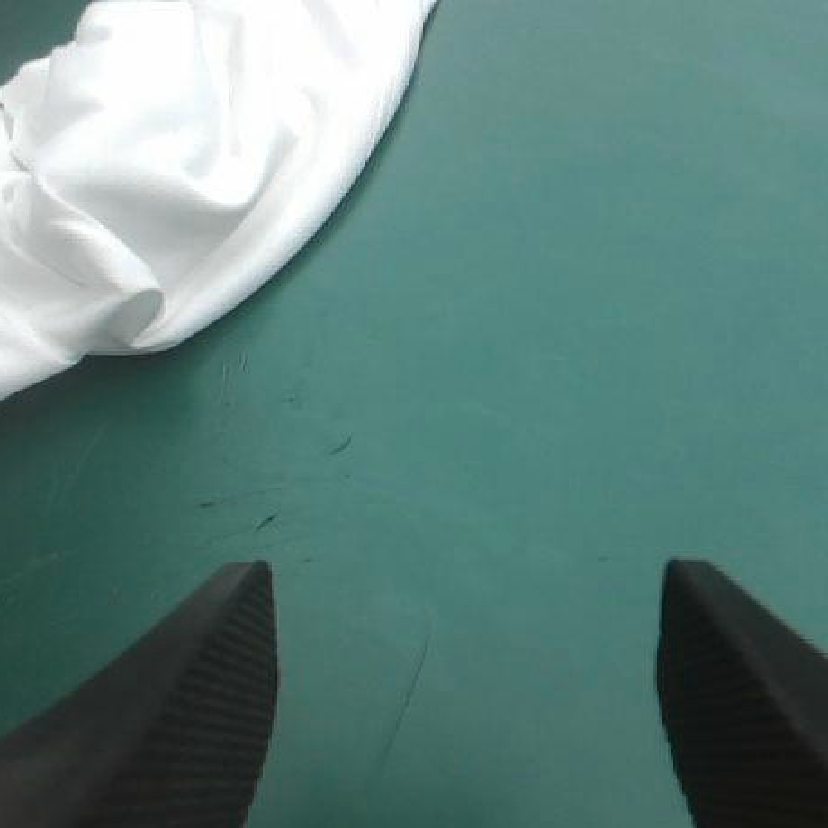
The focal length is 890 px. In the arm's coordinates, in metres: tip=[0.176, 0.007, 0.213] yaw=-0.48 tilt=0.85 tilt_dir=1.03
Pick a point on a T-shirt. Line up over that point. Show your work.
T-shirt: at (96, 200)
Spot straight below the gripper: (416, 744)
Offset right in the picture ≈ -0.101 m
Offset up in the picture ≈ 0.142 m
Picture right, in the arm's axes = (cos(yaw), sin(yaw)) = (cos(-0.48), sin(-0.48)) = (0.887, -0.462)
Picture up, in the arm's axes = (-sin(yaw), cos(yaw)) = (0.462, 0.887)
Move = offset right * picture right + offset up * picture up = -0.101 * (0.887, -0.462) + 0.142 * (0.462, 0.887) = (-0.024, 0.173) m
Target = tip + move = (0.176, 0.007) + (-0.024, 0.173) = (0.152, 0.180) m
Distance to move = sqrt((-0.024)^2 + 0.173^2) = 0.175 m
Already lined up (within 0.02 m)? 0.175 >= 0.02, so no
